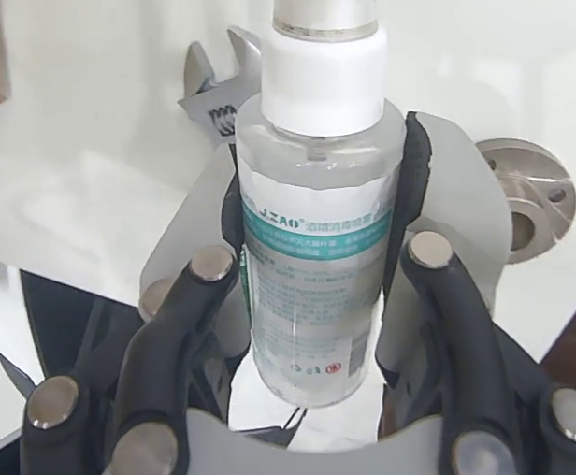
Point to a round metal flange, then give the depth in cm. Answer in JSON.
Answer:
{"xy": [533, 206], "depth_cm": 16.2}

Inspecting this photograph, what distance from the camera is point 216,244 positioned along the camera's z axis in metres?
0.099

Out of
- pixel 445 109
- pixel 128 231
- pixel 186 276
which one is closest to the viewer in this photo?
pixel 186 276

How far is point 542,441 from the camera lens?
0.220ft

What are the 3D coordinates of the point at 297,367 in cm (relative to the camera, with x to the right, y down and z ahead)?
(0.2, 3.5, 13.0)

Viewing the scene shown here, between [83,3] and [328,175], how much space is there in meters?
0.147

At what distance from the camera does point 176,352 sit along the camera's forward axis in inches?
3.06

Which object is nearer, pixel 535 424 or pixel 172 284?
pixel 535 424

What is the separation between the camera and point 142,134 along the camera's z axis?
0.666 ft

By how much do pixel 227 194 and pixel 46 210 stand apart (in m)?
0.179

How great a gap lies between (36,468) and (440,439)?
0.057m

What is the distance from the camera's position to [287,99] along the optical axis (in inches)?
3.38

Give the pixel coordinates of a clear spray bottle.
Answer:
(313, 203)

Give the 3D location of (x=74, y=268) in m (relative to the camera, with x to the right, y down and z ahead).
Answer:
(-0.122, 0.017, 0.270)

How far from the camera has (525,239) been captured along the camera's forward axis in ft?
0.555

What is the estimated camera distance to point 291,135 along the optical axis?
91 millimetres

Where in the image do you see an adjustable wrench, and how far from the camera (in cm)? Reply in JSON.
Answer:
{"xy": [220, 80], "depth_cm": 17.7}

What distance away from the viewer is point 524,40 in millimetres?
137

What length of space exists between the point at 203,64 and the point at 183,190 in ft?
0.216

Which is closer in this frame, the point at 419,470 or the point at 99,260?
the point at 419,470
